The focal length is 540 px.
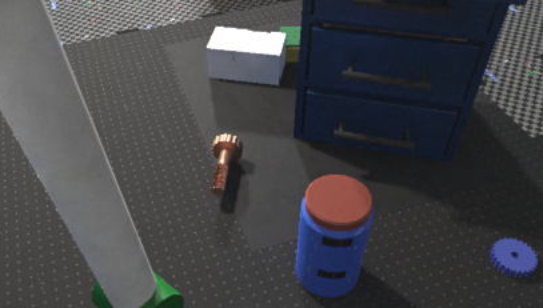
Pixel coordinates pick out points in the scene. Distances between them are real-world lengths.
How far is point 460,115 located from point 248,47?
378 mm

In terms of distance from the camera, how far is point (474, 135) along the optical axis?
908 millimetres

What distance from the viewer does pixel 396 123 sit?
0.815m

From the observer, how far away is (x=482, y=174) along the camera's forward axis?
84.5 cm

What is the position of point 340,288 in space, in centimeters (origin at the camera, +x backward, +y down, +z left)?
(-66.6, 16.6, -8.4)

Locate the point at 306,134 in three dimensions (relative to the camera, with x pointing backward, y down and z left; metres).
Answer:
(-0.867, -0.031, -0.054)

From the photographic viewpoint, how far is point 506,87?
78.53 inches

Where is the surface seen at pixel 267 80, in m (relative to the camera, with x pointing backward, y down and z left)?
(-0.991, -0.133, 0.009)

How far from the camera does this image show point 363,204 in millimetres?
600

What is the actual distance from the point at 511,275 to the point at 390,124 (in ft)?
0.857

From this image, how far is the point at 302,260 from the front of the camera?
65.8 cm

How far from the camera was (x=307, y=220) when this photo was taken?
0.605m

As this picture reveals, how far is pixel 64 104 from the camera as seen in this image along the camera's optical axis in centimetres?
31.3

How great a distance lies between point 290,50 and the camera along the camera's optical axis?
1.026 meters

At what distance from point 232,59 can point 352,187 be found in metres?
0.441
